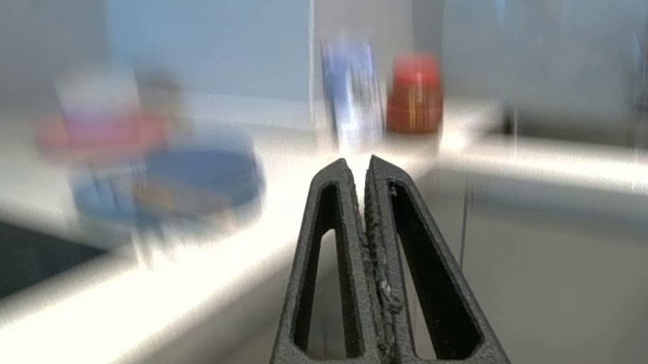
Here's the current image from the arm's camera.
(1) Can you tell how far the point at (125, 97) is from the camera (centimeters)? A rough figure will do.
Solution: 87 centimeters
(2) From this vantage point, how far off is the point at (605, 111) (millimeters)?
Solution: 1198 millimeters
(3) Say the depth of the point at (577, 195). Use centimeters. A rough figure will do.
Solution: 77 centimeters
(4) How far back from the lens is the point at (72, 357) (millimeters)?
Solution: 346 millimeters
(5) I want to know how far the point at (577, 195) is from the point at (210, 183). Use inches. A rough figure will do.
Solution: 19 inches
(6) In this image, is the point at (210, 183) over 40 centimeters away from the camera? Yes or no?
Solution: Yes
